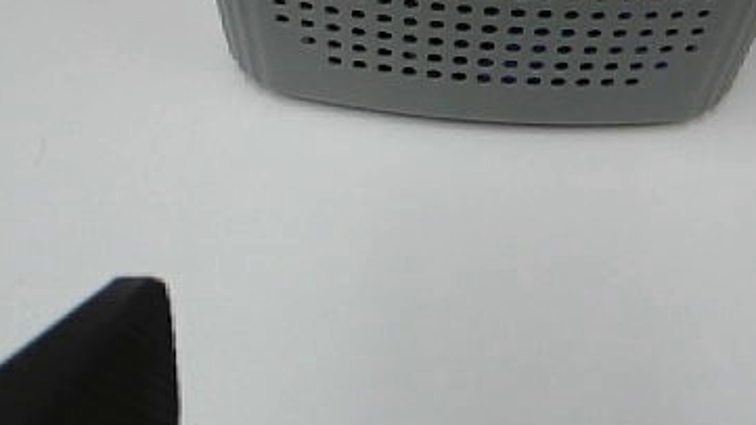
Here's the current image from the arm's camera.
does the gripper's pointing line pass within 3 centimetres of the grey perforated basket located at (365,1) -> no
